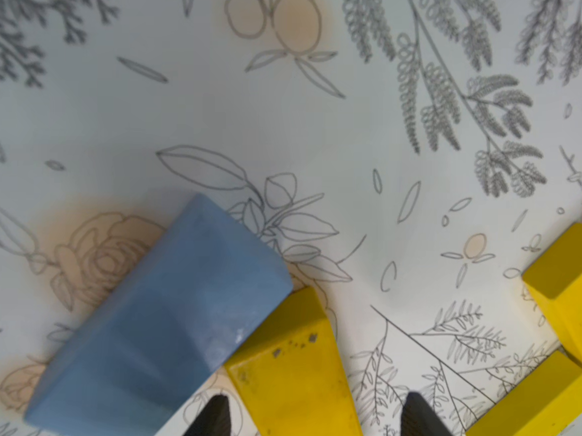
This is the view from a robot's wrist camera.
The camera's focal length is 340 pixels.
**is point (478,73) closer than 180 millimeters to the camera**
yes

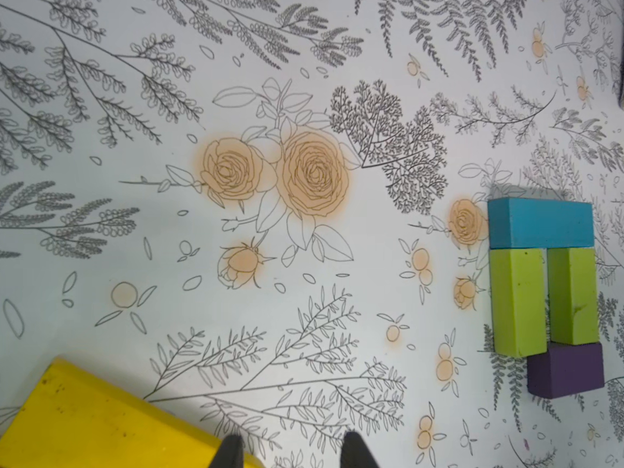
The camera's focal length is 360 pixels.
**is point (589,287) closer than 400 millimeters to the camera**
yes

